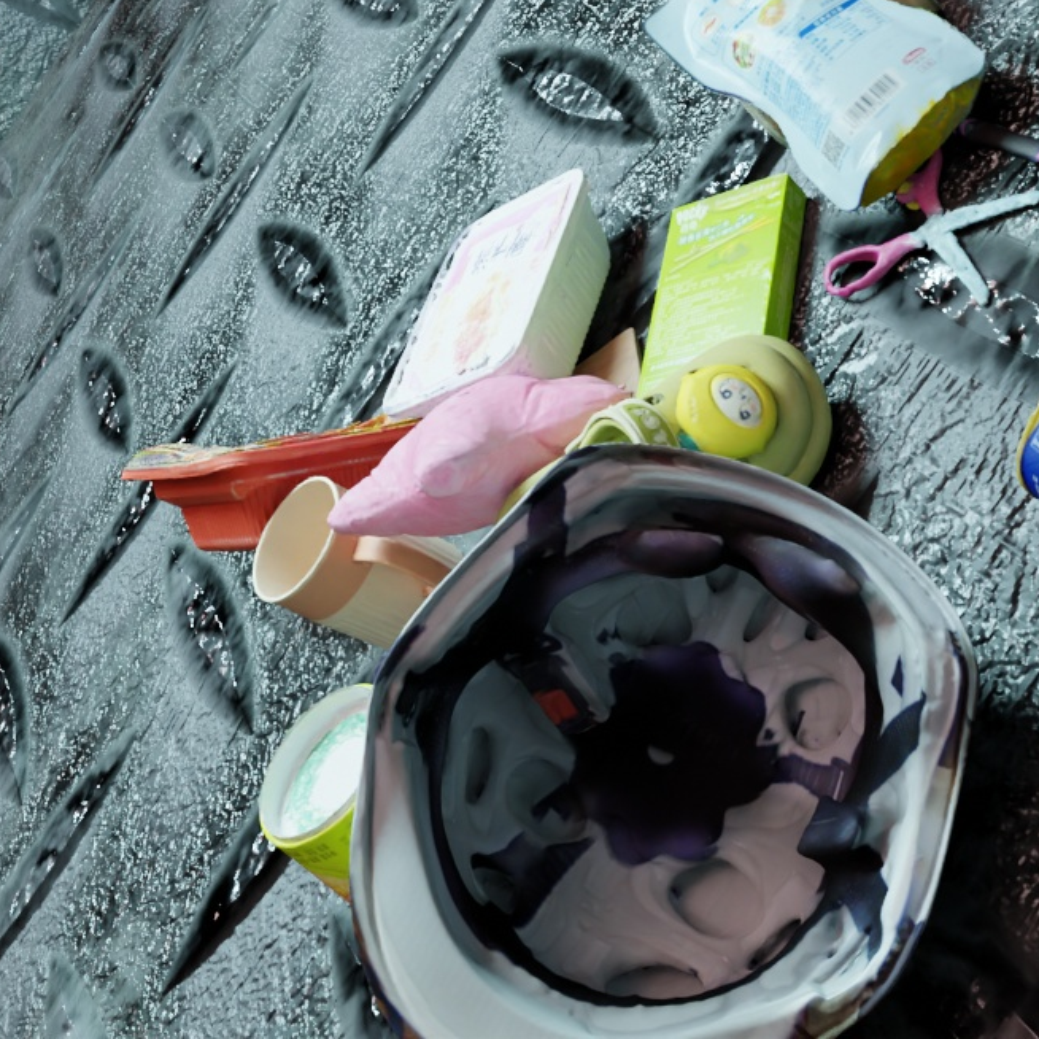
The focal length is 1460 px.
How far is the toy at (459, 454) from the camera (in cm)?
82.5
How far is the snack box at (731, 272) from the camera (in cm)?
82.8
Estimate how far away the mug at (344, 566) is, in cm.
89.7
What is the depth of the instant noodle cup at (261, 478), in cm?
99.6
